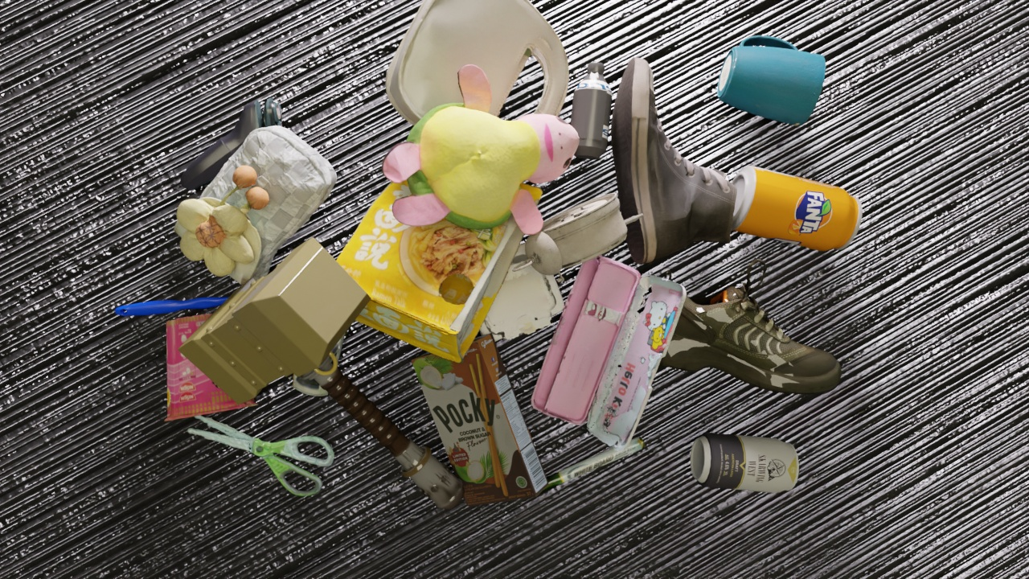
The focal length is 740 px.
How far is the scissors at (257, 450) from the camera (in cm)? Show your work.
Edges: (188, 430), (322, 483)
True size across the view ≈ 16.9 cm
Apparent size = √((322 − 188)² + (483 − 430)²) = 144 px
Distance = focal length × true size ÷ apparent size = 740 × 16.9 ÷ 144 = 86.8 cm
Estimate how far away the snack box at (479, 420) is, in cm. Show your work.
Edges: (474, 340), (532, 496)
True size across the view ≈ 19.2 cm
Apparent size = √((532 − 474)² + (496 − 340)²) = 166 px
Distance = focal length × true size ÷ apparent size = 740 × 19.2 ÷ 166 = 85.6 cm
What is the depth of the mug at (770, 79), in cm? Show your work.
Edges: (725, 60), (820, 95)
True size across the view ≈ 12.1 cm
Apparent size = √((820 − 725)² + (95 − 60)²) = 101 px
Distance = focal length × true size ÷ apparent size = 740 × 12.1 ÷ 101 = 88.7 cm
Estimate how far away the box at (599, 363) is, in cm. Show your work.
Edges: (636, 270), (577, 425)
True size across the view ≈ 19.4 cm
Apparent size = √((636 − 577)² + (425 − 270)²) = 166 px
Distance = focal length × true size ÷ apparent size = 740 × 19.4 ÷ 166 = 86.5 cm
